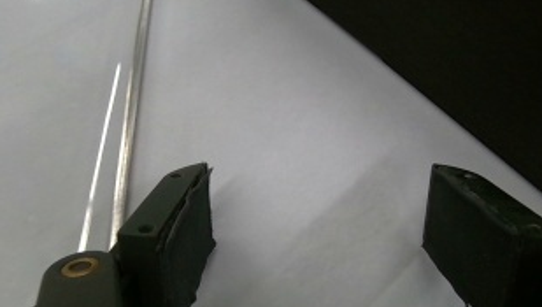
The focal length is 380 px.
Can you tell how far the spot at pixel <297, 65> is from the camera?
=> 13.6 cm.
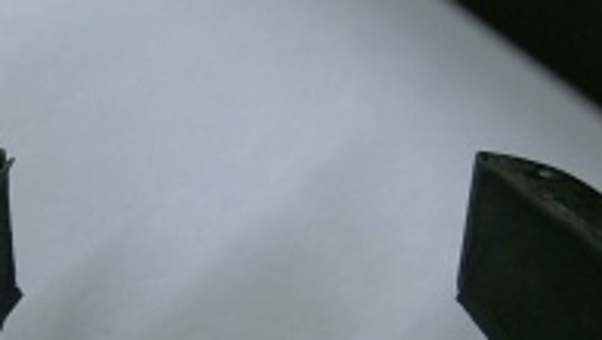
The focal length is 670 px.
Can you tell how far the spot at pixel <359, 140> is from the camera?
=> 15.1 cm.
